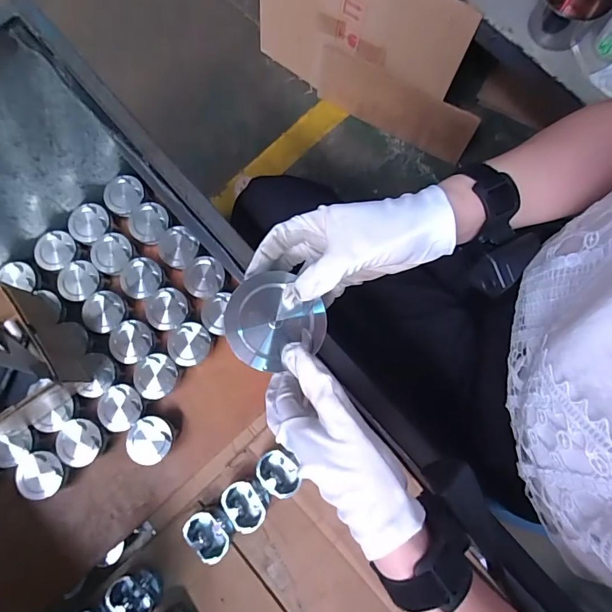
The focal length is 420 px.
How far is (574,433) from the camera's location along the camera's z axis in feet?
0.815

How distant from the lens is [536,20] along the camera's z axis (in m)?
0.831

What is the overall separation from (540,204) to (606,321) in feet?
0.485

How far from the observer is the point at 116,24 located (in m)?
1.411

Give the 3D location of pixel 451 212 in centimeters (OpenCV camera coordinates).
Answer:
(10.5, -6.7, 29.6)

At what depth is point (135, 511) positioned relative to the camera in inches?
28.47

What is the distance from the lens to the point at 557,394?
0.263 m

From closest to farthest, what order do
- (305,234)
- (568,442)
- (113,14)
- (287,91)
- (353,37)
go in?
(568,442)
(305,234)
(353,37)
(287,91)
(113,14)

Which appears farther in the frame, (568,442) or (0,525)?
(0,525)

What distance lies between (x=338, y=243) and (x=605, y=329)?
0.570 feet

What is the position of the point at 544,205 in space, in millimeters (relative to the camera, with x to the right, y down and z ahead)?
(204, -86, 352)

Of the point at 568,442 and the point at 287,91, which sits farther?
the point at 287,91

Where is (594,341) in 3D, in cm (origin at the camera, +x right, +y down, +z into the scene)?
(17.4, 2.1, 24.5)

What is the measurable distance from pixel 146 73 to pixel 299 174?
20.78 inches

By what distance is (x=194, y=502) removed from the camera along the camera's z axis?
726 millimetres

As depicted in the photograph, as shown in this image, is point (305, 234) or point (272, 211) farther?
point (272, 211)

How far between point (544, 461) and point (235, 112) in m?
1.236

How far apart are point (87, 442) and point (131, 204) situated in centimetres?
43.5

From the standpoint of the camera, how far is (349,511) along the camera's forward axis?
0.269 metres

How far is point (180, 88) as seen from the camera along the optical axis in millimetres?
1230

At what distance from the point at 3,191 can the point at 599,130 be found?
0.783 m

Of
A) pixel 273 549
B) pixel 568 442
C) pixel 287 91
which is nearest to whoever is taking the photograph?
pixel 568 442

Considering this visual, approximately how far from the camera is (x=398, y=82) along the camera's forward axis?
1.064 metres
